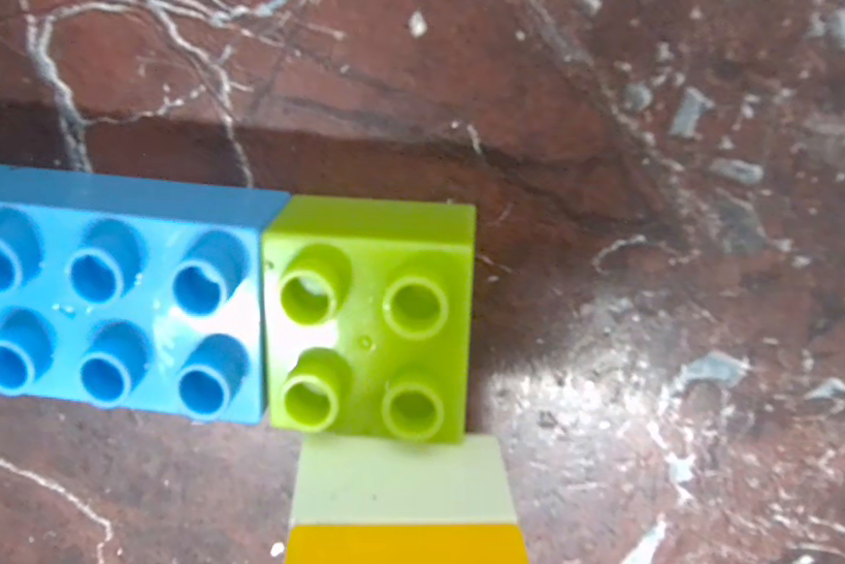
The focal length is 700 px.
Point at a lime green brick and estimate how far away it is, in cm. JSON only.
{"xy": [366, 267], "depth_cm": 10.2}
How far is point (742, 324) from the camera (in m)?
0.12
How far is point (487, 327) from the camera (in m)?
0.12
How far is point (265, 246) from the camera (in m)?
0.10
